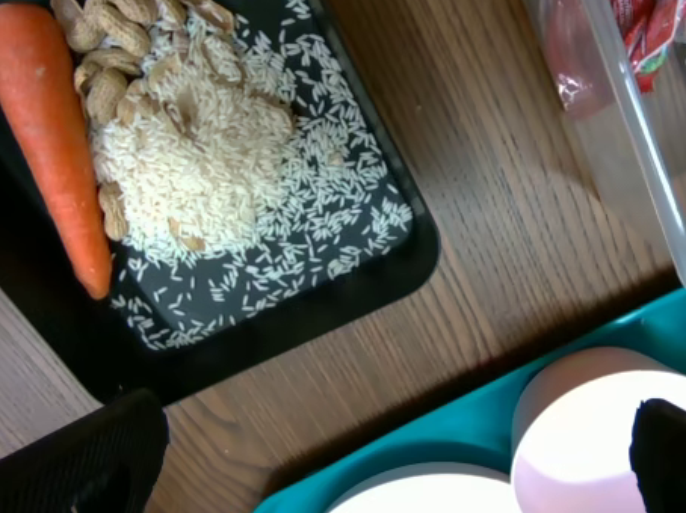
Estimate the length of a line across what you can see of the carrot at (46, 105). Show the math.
Physical size ≈ 12.1 cm
Edge pixels: (5, 3), (111, 268)
Size in the image = √((111 - 5)² + (268 - 3)²) = 285 px
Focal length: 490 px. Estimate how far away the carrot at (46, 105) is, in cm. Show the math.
Distance from the camera = focal length · physical size / size in the image = 490 · 12.1 / 285 = 20.8 cm
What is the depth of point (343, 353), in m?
0.282
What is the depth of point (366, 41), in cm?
22.9
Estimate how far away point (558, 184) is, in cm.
25.5
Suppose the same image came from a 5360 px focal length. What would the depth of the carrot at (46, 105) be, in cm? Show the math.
Distance from the camera = focal length · physical size / size in the image = 5360 · 12.1 / 285 = 227.6 cm
